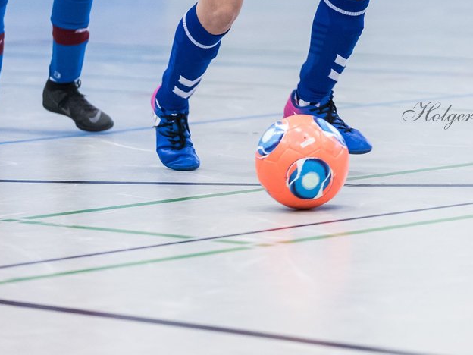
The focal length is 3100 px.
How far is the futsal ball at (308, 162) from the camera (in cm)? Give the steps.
Opposite edges: (255, 162), (349, 162)
Real size ≈ 19.7 cm
Apparent size = 349 - 255 = 94 px
Distance = focal length × real size / apparent size = 3100 × 19.7 / 94 = 649.7 cm
